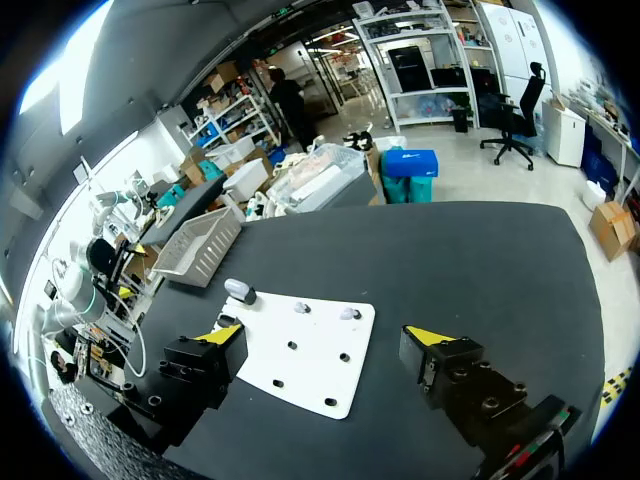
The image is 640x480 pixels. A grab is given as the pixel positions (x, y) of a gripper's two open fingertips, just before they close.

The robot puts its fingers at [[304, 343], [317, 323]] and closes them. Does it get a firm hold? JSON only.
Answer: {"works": false, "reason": "misses"}

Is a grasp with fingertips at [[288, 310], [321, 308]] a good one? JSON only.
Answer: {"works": true}

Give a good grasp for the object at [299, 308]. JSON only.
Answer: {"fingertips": [[299, 320], [308, 300]]}

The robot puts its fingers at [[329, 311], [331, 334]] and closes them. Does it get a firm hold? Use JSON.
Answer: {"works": false, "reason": "misses"}

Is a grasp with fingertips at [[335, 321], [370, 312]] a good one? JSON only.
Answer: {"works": true}

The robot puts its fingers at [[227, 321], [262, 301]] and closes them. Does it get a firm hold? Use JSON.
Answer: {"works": false, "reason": "misses"}

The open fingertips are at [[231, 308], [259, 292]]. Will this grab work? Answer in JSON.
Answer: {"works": false, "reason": "slips"}

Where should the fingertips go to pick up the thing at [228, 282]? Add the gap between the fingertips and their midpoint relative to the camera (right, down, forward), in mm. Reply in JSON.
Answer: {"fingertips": [[238, 305], [247, 283]], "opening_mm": 47, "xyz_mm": [-144, 77, 350]}

